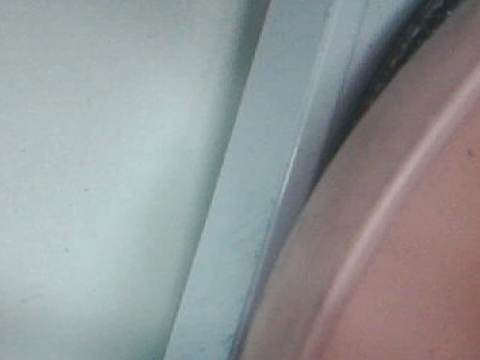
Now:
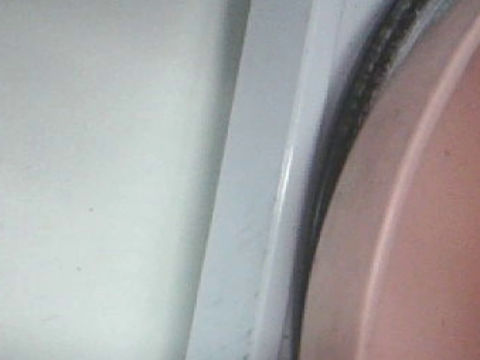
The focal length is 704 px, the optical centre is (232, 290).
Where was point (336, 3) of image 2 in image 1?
[359, 2]
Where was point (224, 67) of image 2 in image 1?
[243, 58]
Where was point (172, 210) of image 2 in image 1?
[171, 200]
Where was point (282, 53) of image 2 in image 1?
[298, 48]
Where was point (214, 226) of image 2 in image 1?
[210, 221]
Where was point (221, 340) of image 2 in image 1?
[201, 341]
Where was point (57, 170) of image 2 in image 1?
[55, 146]
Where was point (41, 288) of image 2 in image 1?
[25, 266]
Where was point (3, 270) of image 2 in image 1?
out of view
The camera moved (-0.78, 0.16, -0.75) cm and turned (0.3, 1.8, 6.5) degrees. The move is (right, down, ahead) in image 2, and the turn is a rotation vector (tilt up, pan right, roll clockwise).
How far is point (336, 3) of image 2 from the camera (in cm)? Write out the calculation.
Match in image 1: (359, 2)
Lens distortion: small
With the camera's turn undone = (359, 2) rotated by (-0.3, -1.8, -6.5) degrees = (303, -4)
Disparity in x = 303 − 336 = -33 px
Pixels from centre = 303 − 232 = 71 px
Depth = (focal length × move right − pixels from centre × move ahead) ÷ disparity = (704 × (-0.78) − 71 × (-0.75)) ÷ (-33) = (-549.12 − (-53.25)) ÷ (-33) = -495.87 ÷ (-33) = 15.0 cm
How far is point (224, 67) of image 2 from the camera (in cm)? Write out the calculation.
Match in image 1: (243, 58)
Lens distortion: small
With the camera's turn undone = (243, 58) rotated by (-0.3, -1.8, -6.5) degrees = (195, 63)
Disparity in x = 195 − 224 = -29 px
Pixels from centre = 195 − 232 = -37 px
Depth = (focal length × move right − pixels from centre × move ahead) ÷ disparity = (704 × (-0.78) − (-37) × (-0.75)) ÷ (-29) = (-549.12 − 27.75) ÷ (-29) = -576.87 ÷ (-29) = 19.9 cm
